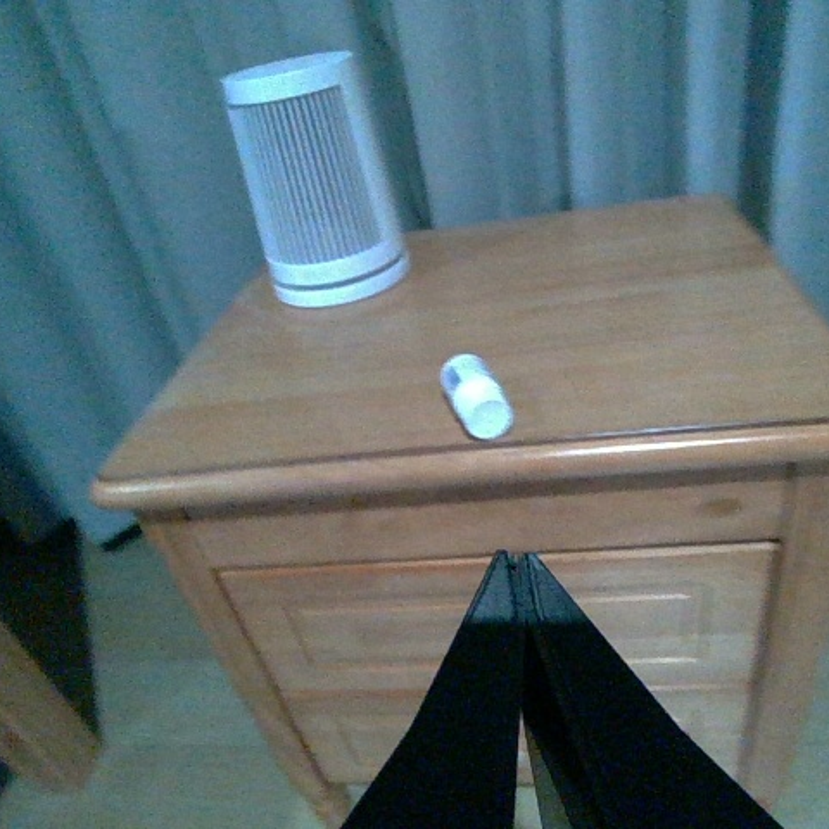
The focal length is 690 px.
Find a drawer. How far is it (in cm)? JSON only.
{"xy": [698, 508], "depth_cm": 41.6}
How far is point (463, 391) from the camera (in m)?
0.40
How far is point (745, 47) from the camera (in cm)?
66.7
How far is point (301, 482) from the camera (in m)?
0.41
